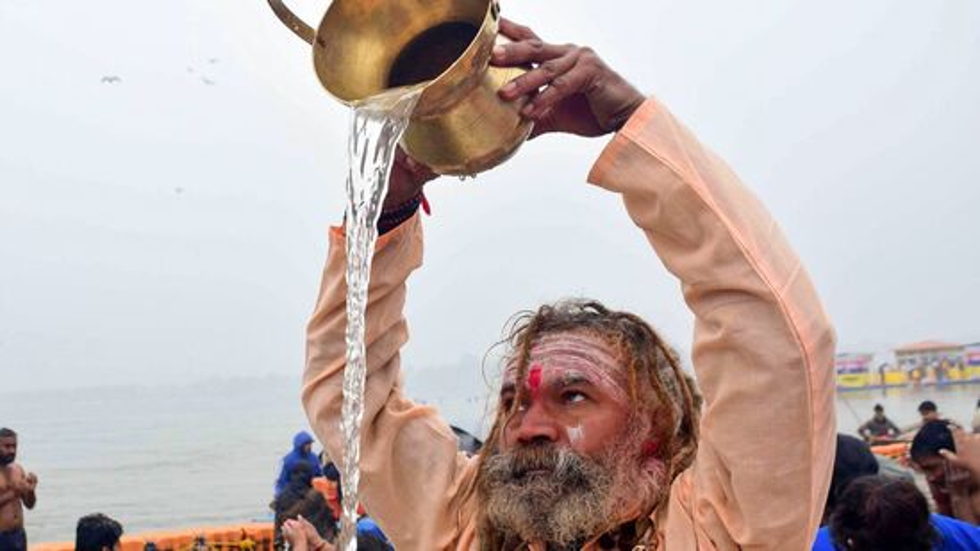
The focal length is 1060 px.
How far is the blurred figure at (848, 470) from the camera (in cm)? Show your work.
Edges: (841, 433), (824, 524)
Actual size ≈ 29.6 cm
Apparent size = √((841 − 824)² + (524 − 433)²) = 93 px
Distance from the camera = focal length × actual size ÷ apparent size = 1060 × 29.6 ÷ 93 = 337.4 cm
